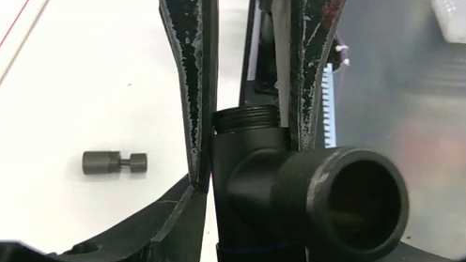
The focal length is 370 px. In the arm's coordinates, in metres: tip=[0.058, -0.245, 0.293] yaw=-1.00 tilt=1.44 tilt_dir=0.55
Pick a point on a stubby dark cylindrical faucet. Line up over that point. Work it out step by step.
Stubby dark cylindrical faucet: pixel (284, 199)
Going straight down, the gripper lands at: (246, 181)
Gap right in the picture ≈ 0.000 m
Gap up in the picture ≈ -0.038 m
Picture right, in the arm's axes = (cos(yaw), sin(yaw)) = (cos(-1.00), sin(-1.00)) = (0.540, -0.841)
Picture up, in the arm's axes = (-sin(yaw), cos(yaw)) = (0.841, 0.540)
Move = gap right × picture right + gap up × picture up = 0.000 × (0.540, -0.841) + (-0.038) × (0.841, 0.540) = (-0.032, -0.021) m
Target = tip + move = (0.058, -0.245) + (-0.032, -0.021) = (0.026, -0.266) m
Length of the move = √((-0.032)² + (-0.021)²) = 0.038 m
Already lined up (within 0.02 m)? 0.038 ≥ 0.02, so no
